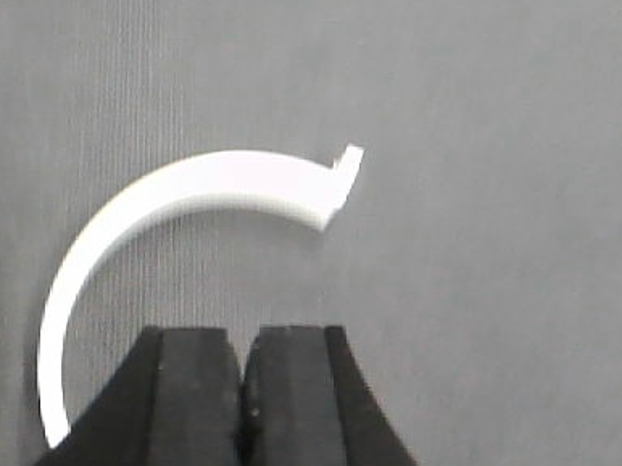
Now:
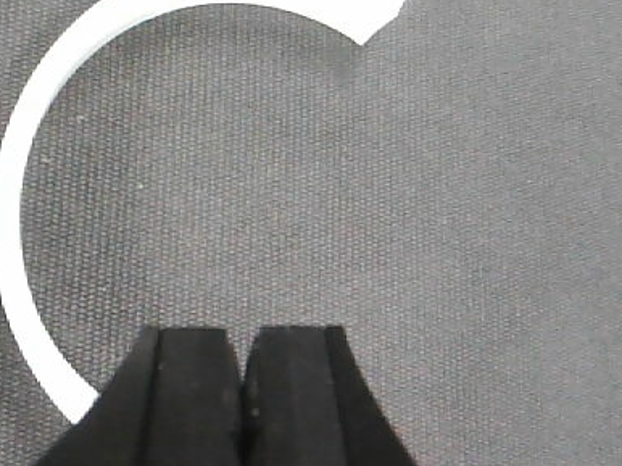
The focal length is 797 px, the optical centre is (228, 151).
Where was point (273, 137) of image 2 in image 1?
[258, 298]
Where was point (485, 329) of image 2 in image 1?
[455, 454]
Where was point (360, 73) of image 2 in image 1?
[324, 250]
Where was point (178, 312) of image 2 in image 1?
hidden
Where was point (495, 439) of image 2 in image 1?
out of view
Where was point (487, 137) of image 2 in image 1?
[437, 289]
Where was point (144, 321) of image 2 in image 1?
hidden
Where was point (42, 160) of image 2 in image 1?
[77, 326]
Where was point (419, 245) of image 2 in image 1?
[389, 382]
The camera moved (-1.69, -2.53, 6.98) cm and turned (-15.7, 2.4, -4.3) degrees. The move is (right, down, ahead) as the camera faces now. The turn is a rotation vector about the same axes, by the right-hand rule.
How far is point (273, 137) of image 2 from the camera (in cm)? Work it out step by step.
Same point in image 1: (258, 298)
Lens distortion: small
Without the rotation = (258, 298) rotated by (15.7, -2.4, 4.3) degrees = (221, 78)
Parallax in y = 78 - 137 = -59 px
Pixels from centre = 78 - 151 = -73 px
Depth = (focal length * move down - pixels from centre * move ahead) / parallax = (797 * (-2.53) - (-73) * 6.98) / (-59) = (-2016.41 - (-509.54)) / (-59) = -1506.87 / (-59) = 25.5 cm
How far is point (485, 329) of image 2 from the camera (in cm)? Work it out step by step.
Same point in image 1: (455, 454)
Lens distortion: small
Without the rotation = (455, 454) rotated by (15.7, -2.4, 4.3) degrees = (392, 234)
Parallax in y = 234 - 329 = -95 px
Pixels from centre = 234 - 151 = 83 px
Depth = (focal length * move down - pixels from centre * move ahead) / parallax = (797 * (-2.53) - 83 * 6.98) / (-95) = (-2016.41 - 579.34) / (-95) = -2595.75 / (-95) = 27.3 cm
